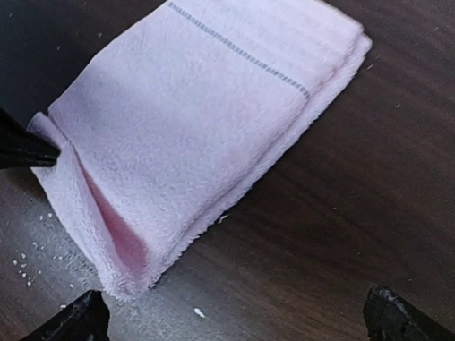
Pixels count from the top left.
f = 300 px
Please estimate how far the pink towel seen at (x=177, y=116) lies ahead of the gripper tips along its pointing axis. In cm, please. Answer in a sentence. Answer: The approach depth from the fingertips to the pink towel seen at (x=177, y=116) is about 13.3 centimetres.
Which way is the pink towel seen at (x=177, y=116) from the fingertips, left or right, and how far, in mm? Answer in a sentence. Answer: The lateral shift required before the jaws line up with the pink towel seen at (x=177, y=116) is 39 millimetres left.
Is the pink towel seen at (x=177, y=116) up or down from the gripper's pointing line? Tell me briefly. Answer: Go up.
